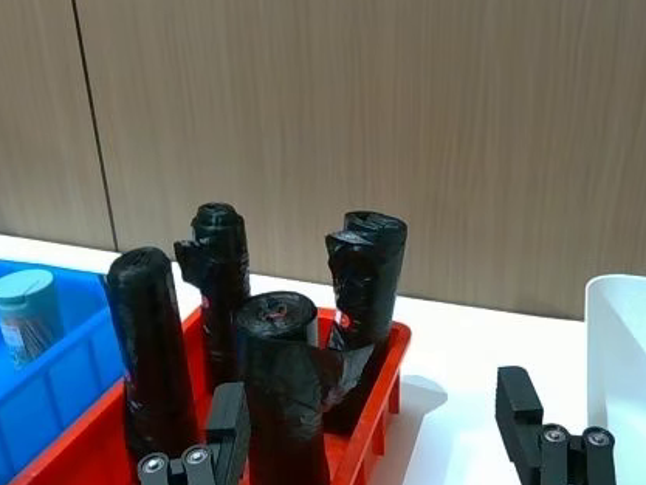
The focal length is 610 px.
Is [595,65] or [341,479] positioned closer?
[341,479]

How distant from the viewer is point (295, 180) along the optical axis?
652mm

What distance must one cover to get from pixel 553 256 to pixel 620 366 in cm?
14.4

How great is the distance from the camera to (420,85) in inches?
22.12

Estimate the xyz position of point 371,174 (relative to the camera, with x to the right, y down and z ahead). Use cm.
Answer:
(5.0, -7.0, 61.8)

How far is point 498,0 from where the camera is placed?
506 millimetres

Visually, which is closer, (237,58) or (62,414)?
(62,414)

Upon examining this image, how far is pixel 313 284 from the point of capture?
2.290ft

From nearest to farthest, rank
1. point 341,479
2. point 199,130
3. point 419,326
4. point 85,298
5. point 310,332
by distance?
point 310,332
point 341,479
point 85,298
point 419,326
point 199,130

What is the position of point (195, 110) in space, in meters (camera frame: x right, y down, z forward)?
(-0.137, -0.143, 0.662)

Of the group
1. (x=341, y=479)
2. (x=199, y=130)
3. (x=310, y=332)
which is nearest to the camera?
(x=310, y=332)

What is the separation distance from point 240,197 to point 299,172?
3.20 inches

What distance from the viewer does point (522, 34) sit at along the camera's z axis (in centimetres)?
51.0

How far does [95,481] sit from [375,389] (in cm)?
18.7

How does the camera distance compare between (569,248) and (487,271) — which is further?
(487,271)

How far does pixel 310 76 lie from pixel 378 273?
0.852 ft

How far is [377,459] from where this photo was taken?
0.449m

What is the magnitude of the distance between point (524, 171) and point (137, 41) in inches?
16.78

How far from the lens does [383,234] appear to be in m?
0.419

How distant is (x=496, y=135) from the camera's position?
1.822 feet

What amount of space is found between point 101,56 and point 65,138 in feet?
0.396

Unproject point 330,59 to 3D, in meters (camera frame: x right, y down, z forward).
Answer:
(0.008, -0.178, 0.583)

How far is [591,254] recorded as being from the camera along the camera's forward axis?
57.0 centimetres
